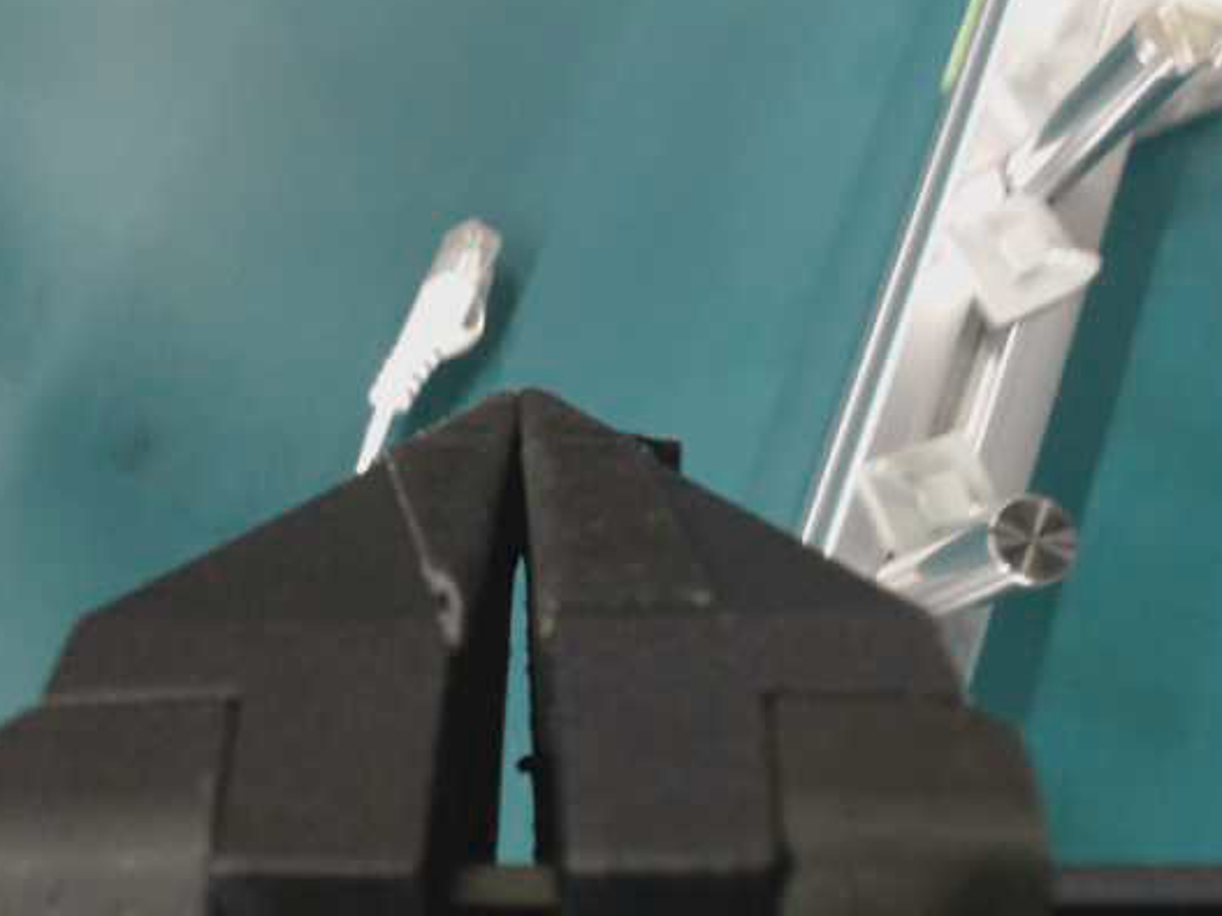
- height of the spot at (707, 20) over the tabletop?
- Approx. 0 millimetres
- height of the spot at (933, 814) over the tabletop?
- Approx. 206 millimetres
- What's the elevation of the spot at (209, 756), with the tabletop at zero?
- Approx. 203 millimetres
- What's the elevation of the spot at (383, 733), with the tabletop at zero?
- Approx. 202 millimetres
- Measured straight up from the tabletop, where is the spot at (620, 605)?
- Approx. 194 millimetres
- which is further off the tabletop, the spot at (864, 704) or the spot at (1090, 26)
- The spot at (864, 704)
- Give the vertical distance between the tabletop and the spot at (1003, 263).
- Approx. 36 millimetres
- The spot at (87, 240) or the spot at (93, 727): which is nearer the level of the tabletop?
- The spot at (87, 240)
